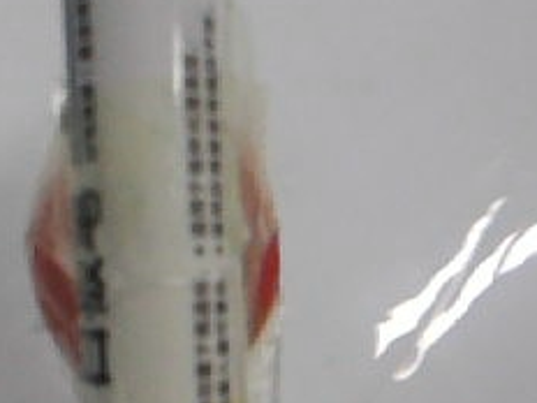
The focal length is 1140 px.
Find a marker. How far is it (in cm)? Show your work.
Location: (160, 235)
Edge pixels: (75, 356), (246, 349)
Apparent size = √((246 - 75)² + (356 - 349)²) = 171 px
True size ≈ 1.7 cm
Distance = focal length · true size / apparent size = 1140 · 1.7 / 171 = 11.3 cm
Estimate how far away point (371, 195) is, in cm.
20.0
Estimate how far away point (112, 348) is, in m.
0.10
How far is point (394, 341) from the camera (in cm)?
19.7
